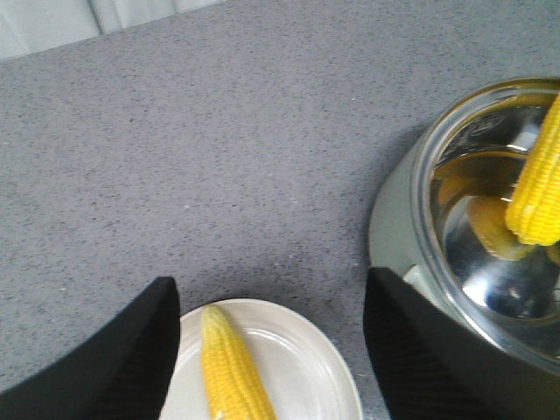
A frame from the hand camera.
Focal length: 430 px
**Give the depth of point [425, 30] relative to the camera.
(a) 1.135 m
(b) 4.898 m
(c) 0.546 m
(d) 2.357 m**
c

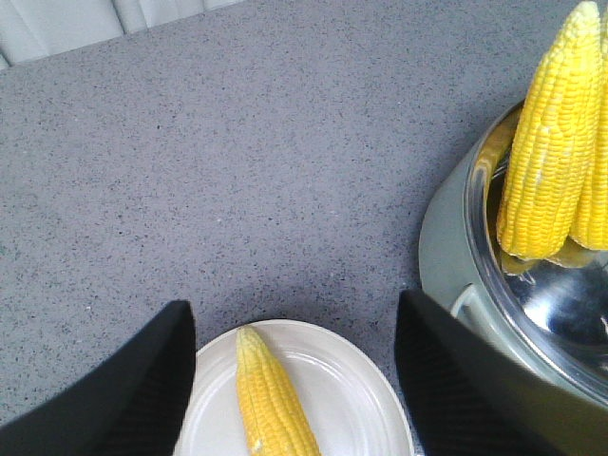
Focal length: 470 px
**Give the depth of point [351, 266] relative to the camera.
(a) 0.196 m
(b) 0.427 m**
b

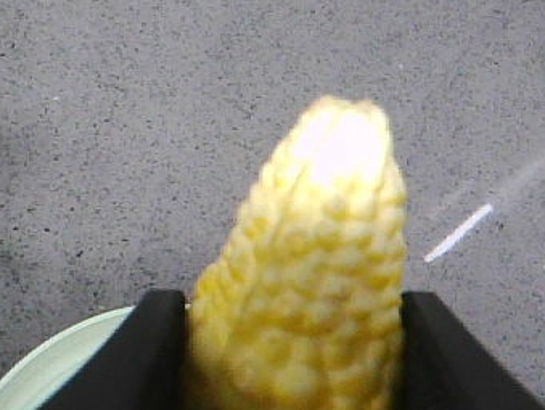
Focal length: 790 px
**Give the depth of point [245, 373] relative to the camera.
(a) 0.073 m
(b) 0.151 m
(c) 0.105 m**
c

